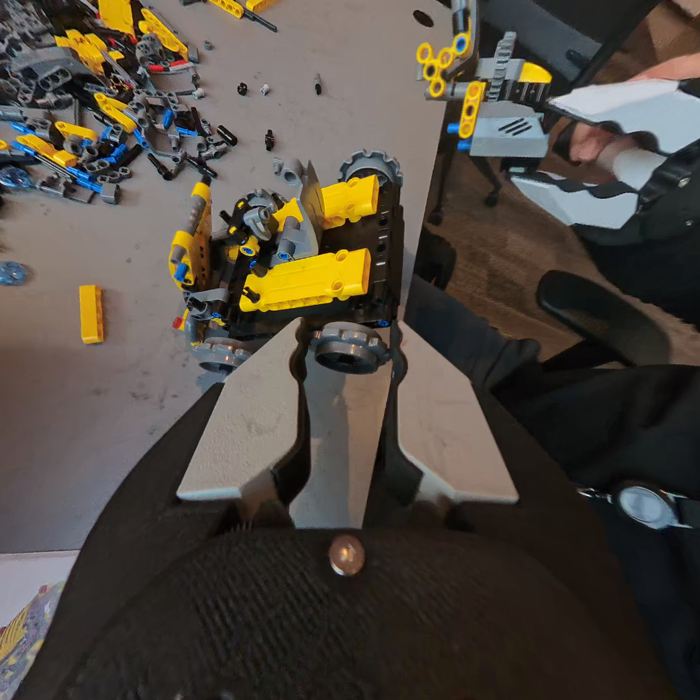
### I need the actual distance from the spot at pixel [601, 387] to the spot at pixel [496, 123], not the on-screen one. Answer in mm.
240

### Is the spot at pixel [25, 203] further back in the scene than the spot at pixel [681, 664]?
yes

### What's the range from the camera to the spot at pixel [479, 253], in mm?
1321

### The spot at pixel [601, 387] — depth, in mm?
265

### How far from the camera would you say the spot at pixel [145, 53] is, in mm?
256

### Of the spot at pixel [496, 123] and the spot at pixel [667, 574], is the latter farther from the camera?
yes

